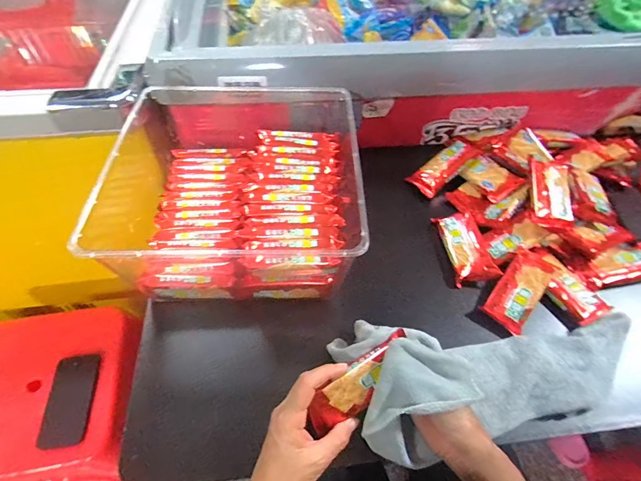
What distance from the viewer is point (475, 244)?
1.662ft

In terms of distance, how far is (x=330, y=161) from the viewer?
0.481 metres

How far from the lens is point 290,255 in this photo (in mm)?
383

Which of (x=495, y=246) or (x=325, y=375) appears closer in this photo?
(x=325, y=375)

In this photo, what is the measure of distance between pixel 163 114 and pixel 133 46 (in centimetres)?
19.5

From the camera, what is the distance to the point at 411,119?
630 millimetres

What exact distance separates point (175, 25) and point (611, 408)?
2.579 ft

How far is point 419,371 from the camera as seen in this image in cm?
35.0

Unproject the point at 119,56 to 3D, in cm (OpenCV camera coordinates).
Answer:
(-34.8, -31.8, 61.3)

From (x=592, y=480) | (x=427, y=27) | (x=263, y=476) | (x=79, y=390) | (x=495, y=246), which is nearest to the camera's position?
(x=263, y=476)

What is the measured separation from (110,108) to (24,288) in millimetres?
603

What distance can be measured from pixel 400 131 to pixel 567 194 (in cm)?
28.8

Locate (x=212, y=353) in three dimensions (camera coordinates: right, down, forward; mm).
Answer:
(-140, 146, 460)

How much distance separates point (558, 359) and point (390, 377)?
0.723 feet

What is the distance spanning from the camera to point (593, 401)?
0.400 m

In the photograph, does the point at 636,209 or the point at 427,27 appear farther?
the point at 427,27

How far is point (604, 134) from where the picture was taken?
692mm

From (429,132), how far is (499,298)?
33.8cm

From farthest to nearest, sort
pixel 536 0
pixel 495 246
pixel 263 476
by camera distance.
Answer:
1. pixel 536 0
2. pixel 495 246
3. pixel 263 476

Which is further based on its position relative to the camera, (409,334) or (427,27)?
(427,27)

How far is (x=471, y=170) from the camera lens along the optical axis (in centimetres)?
58.5

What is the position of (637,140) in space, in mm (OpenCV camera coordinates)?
(553, -175, 619)

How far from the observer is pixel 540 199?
1.659 feet
